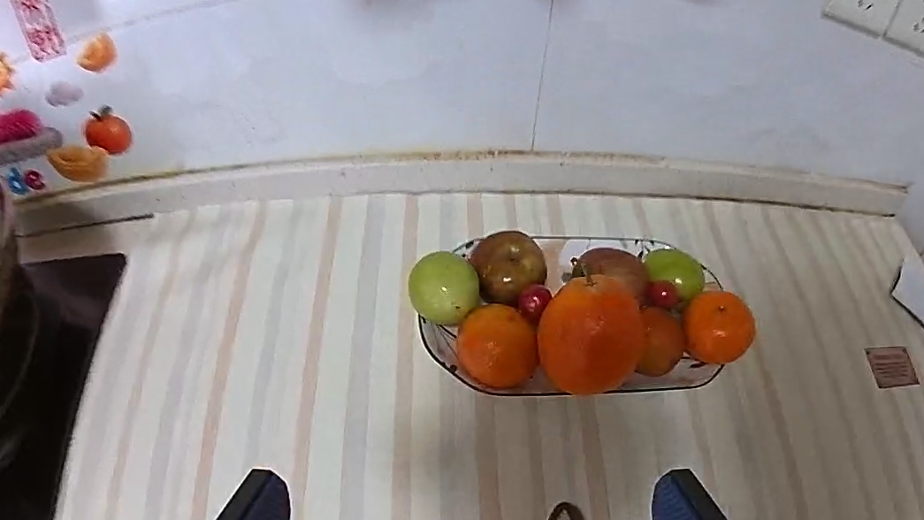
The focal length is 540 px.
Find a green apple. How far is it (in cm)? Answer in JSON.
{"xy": [442, 279], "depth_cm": 40.4}
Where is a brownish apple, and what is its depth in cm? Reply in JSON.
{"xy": [510, 263], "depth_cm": 42.9}
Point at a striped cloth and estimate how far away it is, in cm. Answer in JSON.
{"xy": [260, 334], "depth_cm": 45.9}
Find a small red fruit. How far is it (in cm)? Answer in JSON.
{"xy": [535, 298], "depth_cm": 41.2}
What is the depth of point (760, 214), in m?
0.569
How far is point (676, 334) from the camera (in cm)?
40.9
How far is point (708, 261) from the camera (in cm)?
52.3
